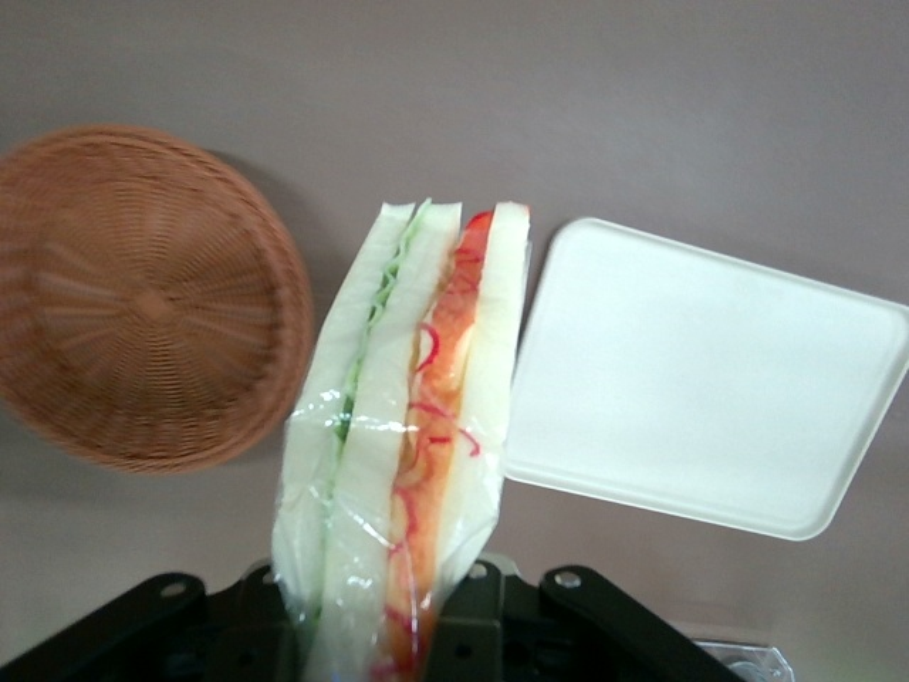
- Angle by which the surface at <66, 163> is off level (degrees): 60
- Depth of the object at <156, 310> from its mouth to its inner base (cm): 4.3
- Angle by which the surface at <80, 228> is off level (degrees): 3
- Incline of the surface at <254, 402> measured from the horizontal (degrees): 50
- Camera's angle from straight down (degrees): 15
